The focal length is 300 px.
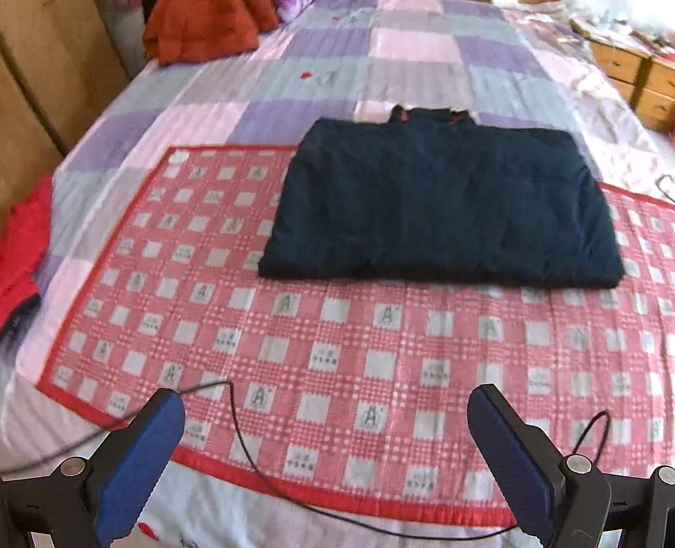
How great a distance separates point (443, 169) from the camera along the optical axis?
0.53 meters

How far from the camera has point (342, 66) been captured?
86.1 centimetres

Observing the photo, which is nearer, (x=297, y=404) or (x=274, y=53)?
(x=297, y=404)

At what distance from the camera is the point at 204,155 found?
0.70m

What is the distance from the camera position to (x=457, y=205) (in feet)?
1.62

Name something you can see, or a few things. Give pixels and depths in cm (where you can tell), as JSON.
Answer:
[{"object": "red checked mat", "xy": [328, 343], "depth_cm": 45.5}, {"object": "dark navy jacket", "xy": [441, 201], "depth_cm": 50.2}, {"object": "patchwork bedspread", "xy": [308, 54], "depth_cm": 92.0}, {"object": "red garment", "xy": [1, 274]}]

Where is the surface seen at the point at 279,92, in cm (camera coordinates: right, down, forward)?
(-15.4, -50.2, 80.7)

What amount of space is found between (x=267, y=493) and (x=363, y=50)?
46.03 inches

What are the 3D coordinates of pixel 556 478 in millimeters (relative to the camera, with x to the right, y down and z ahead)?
(55, 50, 57)

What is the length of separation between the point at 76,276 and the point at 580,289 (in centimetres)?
96.1

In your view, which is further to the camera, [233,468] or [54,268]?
[54,268]

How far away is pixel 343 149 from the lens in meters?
0.58

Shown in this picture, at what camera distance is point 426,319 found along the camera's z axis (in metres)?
0.46

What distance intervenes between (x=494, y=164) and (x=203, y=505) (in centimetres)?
70.9

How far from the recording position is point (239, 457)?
0.38 metres

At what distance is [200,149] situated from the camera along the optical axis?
2.327 ft

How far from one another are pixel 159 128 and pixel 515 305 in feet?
3.15

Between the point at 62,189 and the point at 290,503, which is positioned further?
the point at 62,189
